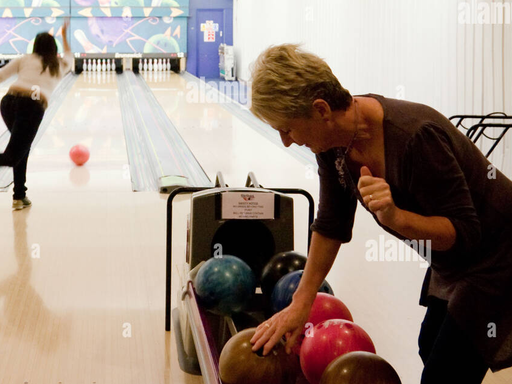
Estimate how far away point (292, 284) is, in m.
2.221
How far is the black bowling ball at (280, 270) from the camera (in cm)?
243.0
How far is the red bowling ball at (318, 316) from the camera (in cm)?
216.6
